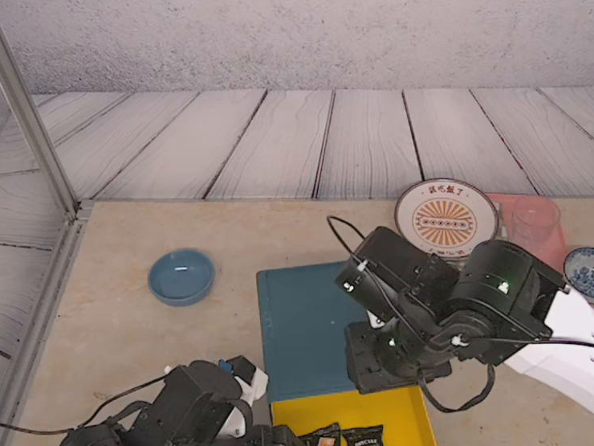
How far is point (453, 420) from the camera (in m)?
0.946
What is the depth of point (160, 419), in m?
0.533
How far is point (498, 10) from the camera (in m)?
0.975
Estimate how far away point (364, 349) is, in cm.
58.6
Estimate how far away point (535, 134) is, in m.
1.159
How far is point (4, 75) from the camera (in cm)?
101.4
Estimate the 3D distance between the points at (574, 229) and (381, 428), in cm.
65.7
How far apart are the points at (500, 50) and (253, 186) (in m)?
0.538
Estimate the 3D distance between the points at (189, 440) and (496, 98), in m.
0.832
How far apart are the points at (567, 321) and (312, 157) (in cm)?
81.5
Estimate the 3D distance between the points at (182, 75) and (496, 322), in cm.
81.4
